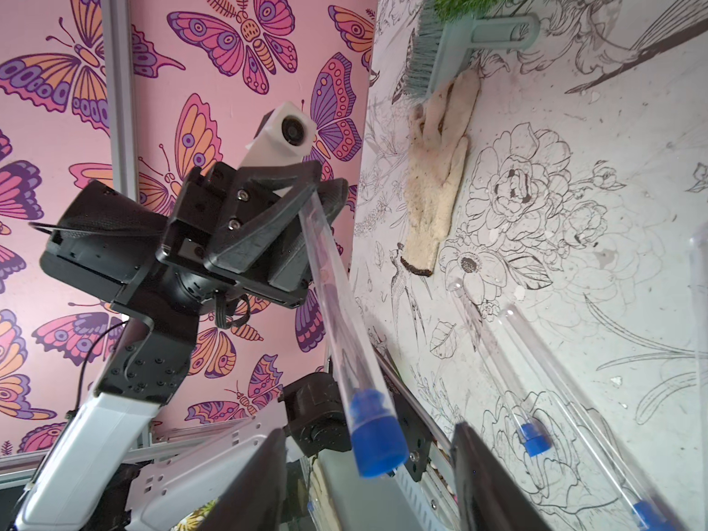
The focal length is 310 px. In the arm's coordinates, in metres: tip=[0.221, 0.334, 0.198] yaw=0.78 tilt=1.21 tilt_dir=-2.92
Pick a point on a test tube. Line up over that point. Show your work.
Test tube: at (372, 424)
Where the gripper would land: (685, 378)
Error right in the picture ~ 0.007 m (as if seen from straight overhead; perspective puts the point's pixel left of the landing spot)
Error up in the picture ~ 0.009 m (as if seen from straight overhead; perspective puts the point's pixel below the landing spot)
Picture right, in the arm's axes = (cos(yaw), sin(yaw)) = (cos(0.78), sin(0.78)) = (0.711, 0.703)
Picture up, in the arm's axes = (-sin(yaw), cos(yaw)) = (-0.703, 0.711)
Move = error right * picture right + error up * picture up = 0.007 * (0.711, 0.703) + 0.009 * (-0.703, 0.711) = (-0.001, 0.011) m
Target = tip + move = (0.221, 0.334) + (-0.001, 0.011) = (0.220, 0.345) m
Distance to move = sqrt((-0.001)**2 + 0.011**2) = 0.011 m
Lined up before the move (within 0.02 m)? 0.011 < 0.02, so yes
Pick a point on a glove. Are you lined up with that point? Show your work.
Glove: at (439, 142)
Where the gripper would land: (685, 378)
Error right in the picture ~ -0.191 m
Error up in the picture ~ 0.198 m
Picture right, in the arm's axes = (cos(yaw), sin(yaw)) = (cos(0.78), sin(0.78)) = (0.711, 0.703)
Picture up, in the arm's axes = (-sin(yaw), cos(yaw)) = (-0.703, 0.711)
Move = error right * picture right + error up * picture up = -0.191 * (0.711, 0.703) + 0.198 * (-0.703, 0.711) = (-0.275, 0.007) m
Target = tip + move = (0.221, 0.334) + (-0.275, 0.007) = (-0.054, 0.341) m
Distance to move = sqrt((-0.275)**2 + 0.007**2) = 0.275 m
Lined up (within 0.02 m)? 0.275 >= 0.02, so no
